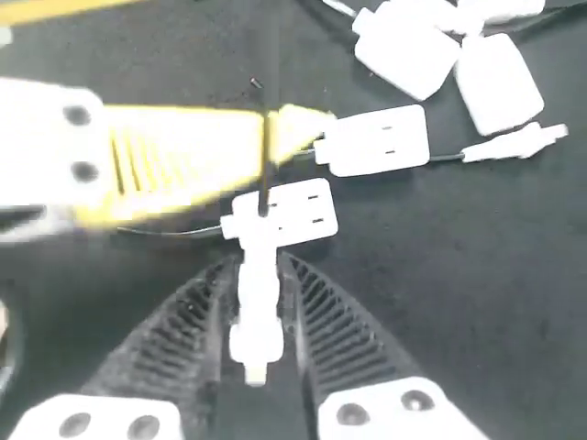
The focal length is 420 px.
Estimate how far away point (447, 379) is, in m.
0.227
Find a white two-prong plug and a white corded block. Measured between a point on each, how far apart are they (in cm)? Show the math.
White two-prong plug: pixel (303, 215), depth ≈ 21.7 cm
White corded block: pixel (502, 96), depth ≈ 22.5 cm
Gap across the image ≈ 12.5 cm
Depth gap = 22.5 − 21.7 = 0.8 cm
Total distance = √(gap across the image² + depth gap²) = √(12.5² + 0.8²) = 12.5 cm
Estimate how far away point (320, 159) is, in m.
0.216
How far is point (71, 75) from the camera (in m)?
0.224
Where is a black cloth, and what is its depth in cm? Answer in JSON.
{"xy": [463, 256], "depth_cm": 23.4}
